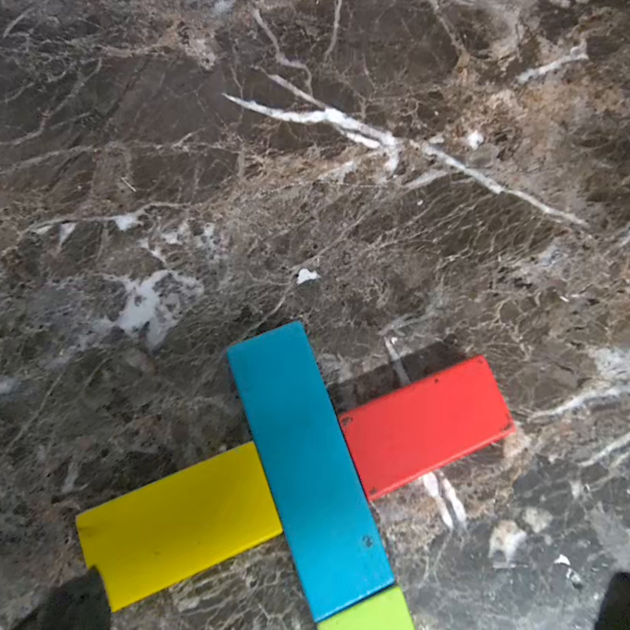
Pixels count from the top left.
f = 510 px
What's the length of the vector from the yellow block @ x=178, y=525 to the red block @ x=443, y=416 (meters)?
0.096 metres
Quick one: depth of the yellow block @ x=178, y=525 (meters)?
0.164 metres
